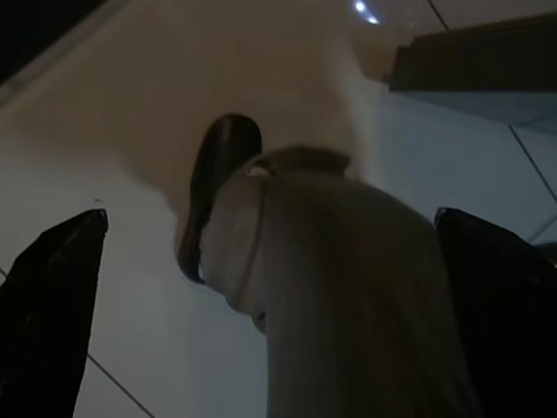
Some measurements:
the point at 46,206 depth value (meters): 0.587
depth reading for the point at 159,145 (meters): 0.605
the point at 150,109 depth estimate (meters): 0.596
the point at 226,123 z-depth (meters): 0.608
depth to the point at 104,24 (meters): 0.567
